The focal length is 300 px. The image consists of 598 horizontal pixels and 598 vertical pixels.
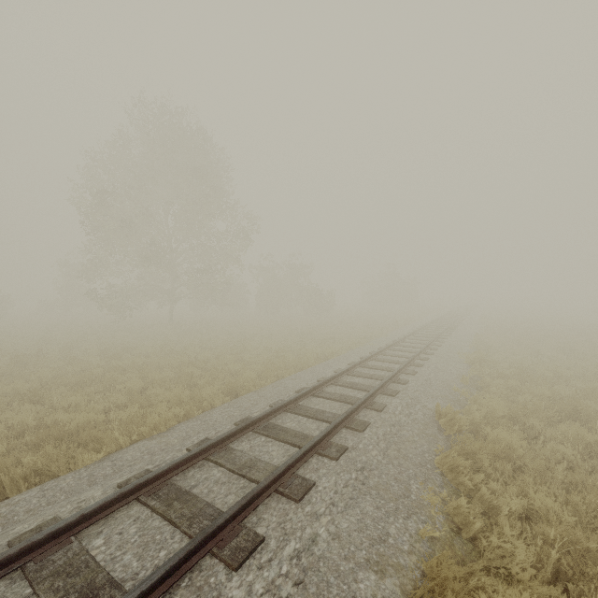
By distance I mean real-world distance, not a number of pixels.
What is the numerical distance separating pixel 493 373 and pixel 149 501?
12.5 meters

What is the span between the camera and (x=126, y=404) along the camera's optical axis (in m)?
8.98

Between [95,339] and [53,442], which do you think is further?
[95,339]

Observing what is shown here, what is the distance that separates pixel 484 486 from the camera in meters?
5.03

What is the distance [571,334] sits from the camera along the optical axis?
19.5m

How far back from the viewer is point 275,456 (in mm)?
5398

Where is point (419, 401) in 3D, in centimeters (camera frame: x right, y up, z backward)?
(338, -288, -841)

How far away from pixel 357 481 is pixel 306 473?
2.71 ft

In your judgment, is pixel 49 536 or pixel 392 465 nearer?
pixel 49 536

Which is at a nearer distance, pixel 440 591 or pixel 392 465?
pixel 440 591

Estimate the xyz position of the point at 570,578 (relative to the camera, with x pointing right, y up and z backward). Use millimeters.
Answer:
(3466, -3574, -3818)

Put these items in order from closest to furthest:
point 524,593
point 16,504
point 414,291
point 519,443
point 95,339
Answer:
point 524,593 → point 16,504 → point 519,443 → point 95,339 → point 414,291

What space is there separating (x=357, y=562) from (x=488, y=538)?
6.81 ft

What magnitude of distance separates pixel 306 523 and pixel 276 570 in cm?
71

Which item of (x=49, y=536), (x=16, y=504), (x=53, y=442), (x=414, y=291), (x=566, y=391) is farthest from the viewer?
(x=414, y=291)

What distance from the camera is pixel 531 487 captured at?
488 cm

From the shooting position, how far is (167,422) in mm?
7035

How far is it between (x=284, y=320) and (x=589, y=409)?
22.9 meters

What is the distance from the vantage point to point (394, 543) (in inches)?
149

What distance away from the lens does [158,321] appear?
27219 millimetres

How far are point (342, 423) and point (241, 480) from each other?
2.58 meters

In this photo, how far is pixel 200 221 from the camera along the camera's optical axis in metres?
22.4
